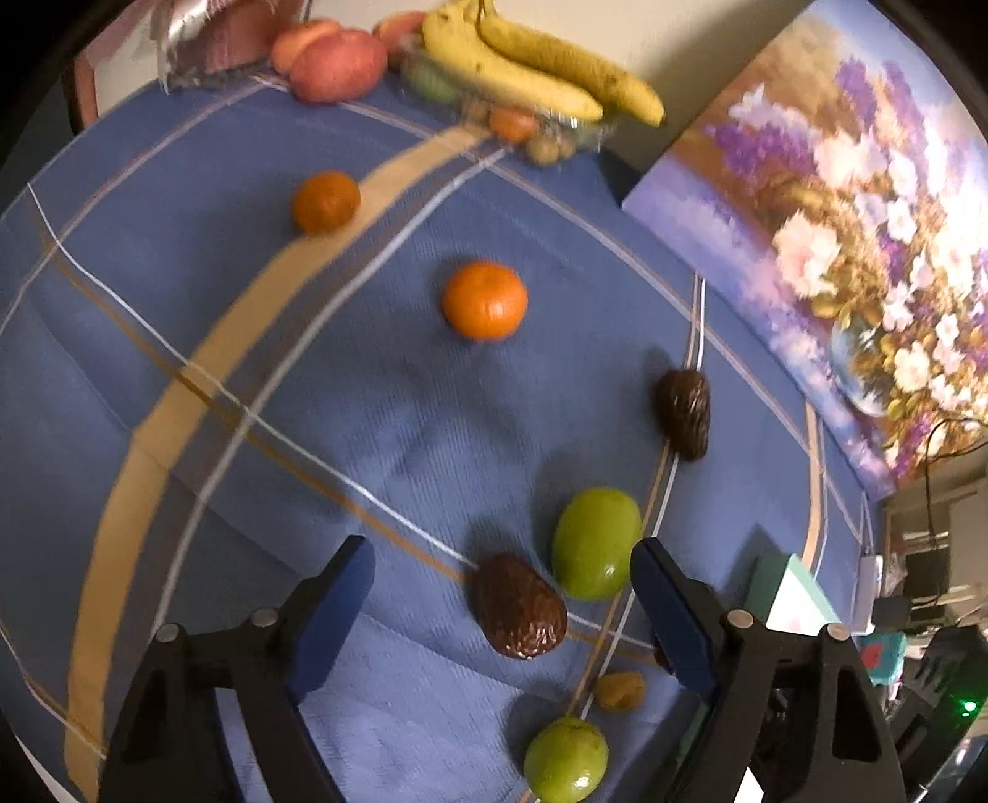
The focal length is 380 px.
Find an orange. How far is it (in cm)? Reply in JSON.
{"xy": [485, 302], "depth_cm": 15.7}
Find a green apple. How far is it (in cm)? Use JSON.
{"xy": [598, 530], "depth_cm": 14.4}
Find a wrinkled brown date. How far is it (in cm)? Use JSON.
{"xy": [519, 611], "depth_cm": 13.0}
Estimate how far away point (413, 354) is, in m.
0.165
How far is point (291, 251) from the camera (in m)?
0.153
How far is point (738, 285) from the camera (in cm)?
27.2
